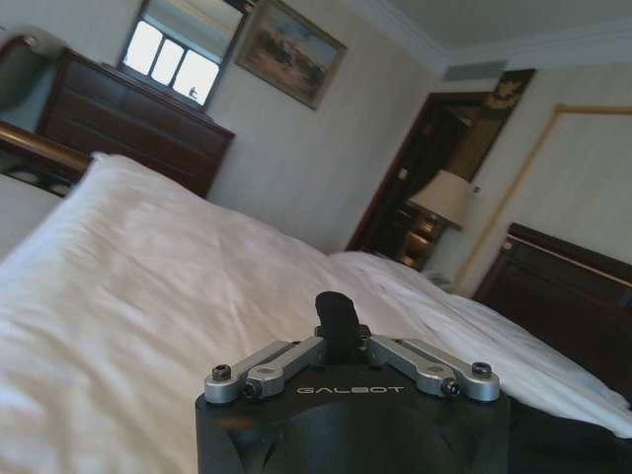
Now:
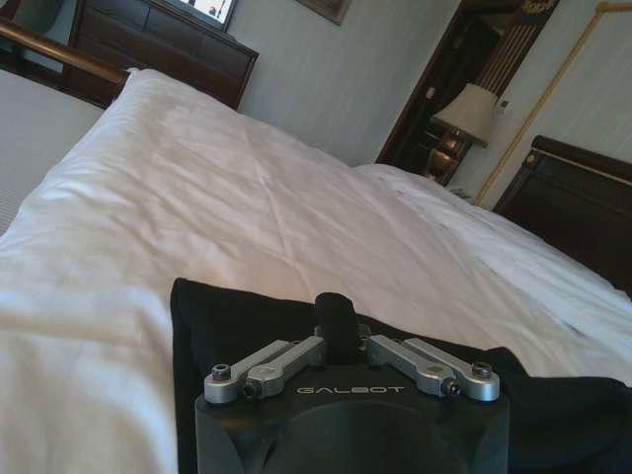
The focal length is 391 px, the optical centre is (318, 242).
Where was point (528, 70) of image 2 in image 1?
[497, 159]
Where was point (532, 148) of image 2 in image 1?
[508, 235]
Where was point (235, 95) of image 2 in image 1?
[210, 173]
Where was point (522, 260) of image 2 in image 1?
[522, 376]
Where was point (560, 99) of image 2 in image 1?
[529, 188]
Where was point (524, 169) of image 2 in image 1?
[501, 255]
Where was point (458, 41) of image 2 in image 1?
[428, 129]
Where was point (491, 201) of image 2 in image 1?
[470, 288]
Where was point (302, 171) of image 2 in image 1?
[280, 278]
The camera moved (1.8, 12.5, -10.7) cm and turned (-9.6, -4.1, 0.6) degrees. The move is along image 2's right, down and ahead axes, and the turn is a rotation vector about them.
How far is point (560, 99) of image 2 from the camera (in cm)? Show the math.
In image 1: (529, 188)
Lens distortion: small
Without the rotation = (529, 188) rotated by (9.6, 4.1, -0.6) degrees = (575, 112)
Parallax in x = 575 - 560 = 15 px
Pixels from centre = 575 - 318 = 257 px
Depth = (focal length · move right - pixels from centre · move ahead) / parallax = (391 · 1.8 - 257 · (-10.7)) / 15 = (703.8 - (-2749.9)) / 15 = 3453.7 / 15 = 230.2 cm
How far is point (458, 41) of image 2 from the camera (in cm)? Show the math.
In image 1: (428, 129)
Lens distortion: small
Without the rotation = (428, 129) rotated by (9.6, 4.1, -0.6) degrees = (466, 48)
Parallax in x = 466 - 458 = 8 px, too small to triangulate
Depth by eye ≈ 353.4 cm
